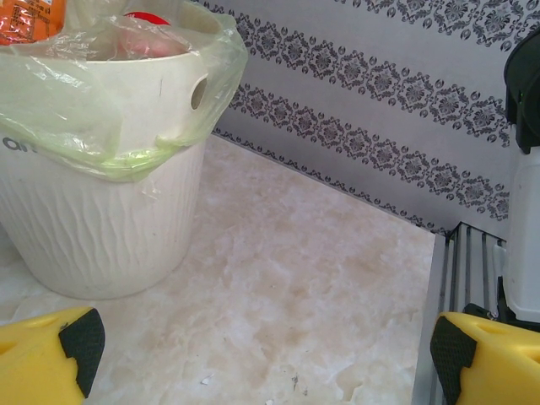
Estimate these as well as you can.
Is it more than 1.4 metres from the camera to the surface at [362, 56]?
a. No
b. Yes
a

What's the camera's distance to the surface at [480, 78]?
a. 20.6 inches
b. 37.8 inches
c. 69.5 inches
a

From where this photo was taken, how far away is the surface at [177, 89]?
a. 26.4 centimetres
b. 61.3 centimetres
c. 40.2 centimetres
a

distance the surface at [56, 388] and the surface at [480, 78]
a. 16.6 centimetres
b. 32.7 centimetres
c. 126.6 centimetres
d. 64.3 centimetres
d

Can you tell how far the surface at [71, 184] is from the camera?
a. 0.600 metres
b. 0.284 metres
b

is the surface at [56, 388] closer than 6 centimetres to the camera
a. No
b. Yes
a

